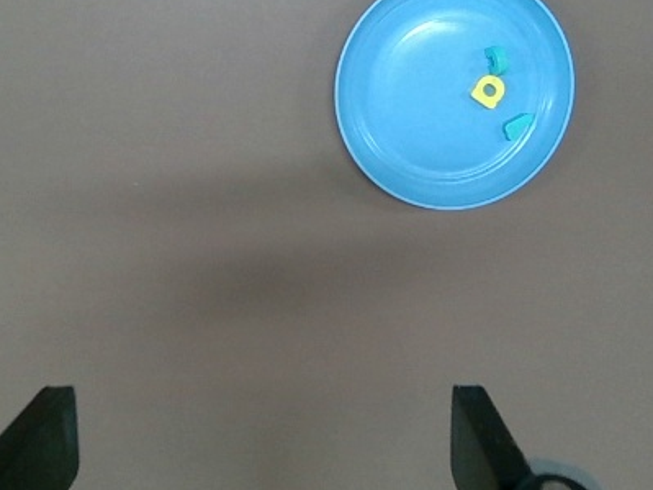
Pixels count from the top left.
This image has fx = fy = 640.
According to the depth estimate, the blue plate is 21 inches from the camera.
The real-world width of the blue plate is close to 8 inches.
